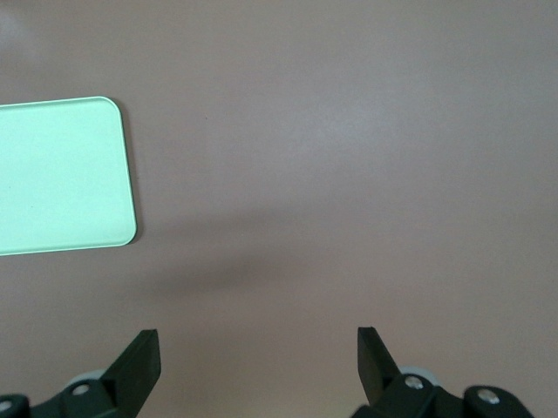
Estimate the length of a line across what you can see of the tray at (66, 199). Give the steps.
True size ≈ 26.6 cm
Opposite edges: (56, 101), (68, 249)
Apparent size = √((68 - 56)² + (249 - 101)²) = 148 px
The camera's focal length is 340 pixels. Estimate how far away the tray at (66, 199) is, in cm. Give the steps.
Depth = focal length × true size / apparent size = 340 × 26.6 / 148 = 61.1 cm
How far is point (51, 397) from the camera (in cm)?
66.5
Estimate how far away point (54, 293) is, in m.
0.636
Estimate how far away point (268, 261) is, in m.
0.620
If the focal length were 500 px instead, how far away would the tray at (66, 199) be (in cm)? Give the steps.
Depth = focal length × true size / apparent size = 500 × 26.6 / 148 = 89.9 cm
